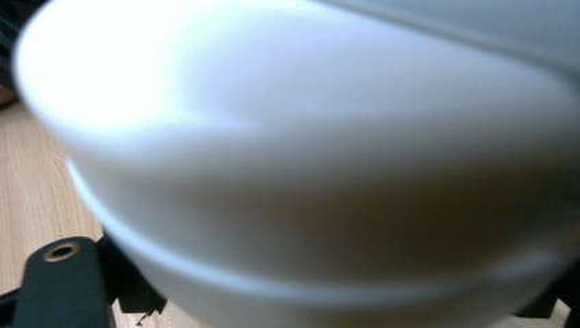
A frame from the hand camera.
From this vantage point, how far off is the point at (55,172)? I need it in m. 0.190
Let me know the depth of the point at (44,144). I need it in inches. 8.4
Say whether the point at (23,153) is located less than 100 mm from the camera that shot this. nope
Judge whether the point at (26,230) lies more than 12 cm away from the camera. yep
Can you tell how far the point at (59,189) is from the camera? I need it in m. 0.179
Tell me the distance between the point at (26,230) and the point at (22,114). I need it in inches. 5.5
